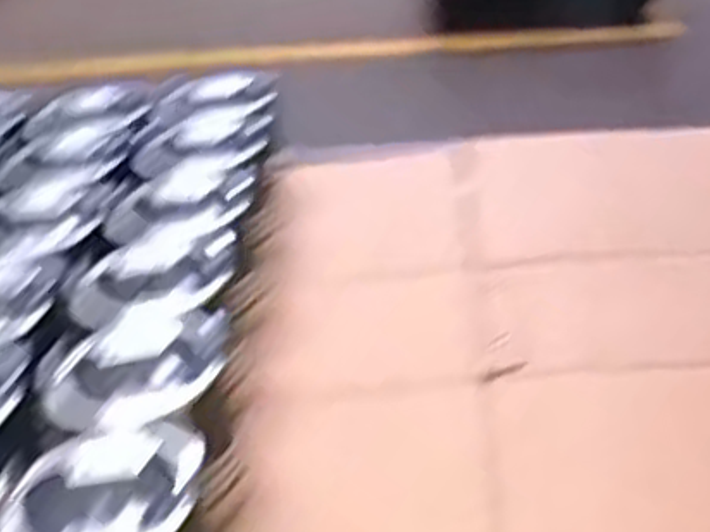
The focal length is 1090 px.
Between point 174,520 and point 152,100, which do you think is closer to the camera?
point 174,520

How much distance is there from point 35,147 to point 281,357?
0.32 m

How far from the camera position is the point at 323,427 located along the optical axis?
72.5 centimetres

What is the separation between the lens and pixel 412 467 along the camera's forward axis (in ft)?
2.26

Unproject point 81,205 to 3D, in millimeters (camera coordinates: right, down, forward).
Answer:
(-211, -46, 866)

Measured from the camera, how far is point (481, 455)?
2.286ft

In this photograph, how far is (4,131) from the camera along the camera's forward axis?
3.191ft

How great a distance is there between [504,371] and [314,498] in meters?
0.17

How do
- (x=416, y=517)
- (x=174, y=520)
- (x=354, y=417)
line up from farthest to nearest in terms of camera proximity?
(x=354, y=417), (x=416, y=517), (x=174, y=520)

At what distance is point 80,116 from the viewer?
1009mm

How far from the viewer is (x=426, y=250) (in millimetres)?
966

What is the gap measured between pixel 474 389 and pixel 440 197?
32.5cm

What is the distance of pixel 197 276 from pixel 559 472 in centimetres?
28.0

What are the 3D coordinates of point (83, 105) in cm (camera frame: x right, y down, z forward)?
(-24.8, -14.5, 102.9)

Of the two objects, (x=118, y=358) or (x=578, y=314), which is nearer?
(x=118, y=358)

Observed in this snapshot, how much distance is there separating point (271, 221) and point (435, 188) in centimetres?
18.5

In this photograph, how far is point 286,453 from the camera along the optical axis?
2.310ft

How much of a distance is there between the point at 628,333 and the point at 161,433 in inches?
14.31

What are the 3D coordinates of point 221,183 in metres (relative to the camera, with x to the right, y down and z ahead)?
(-0.103, -0.063, 0.860)

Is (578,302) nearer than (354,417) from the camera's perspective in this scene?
No

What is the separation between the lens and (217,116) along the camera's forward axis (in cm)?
97.5

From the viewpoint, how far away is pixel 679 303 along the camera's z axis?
79.6 cm

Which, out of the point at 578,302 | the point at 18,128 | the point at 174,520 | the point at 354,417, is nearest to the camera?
the point at 174,520
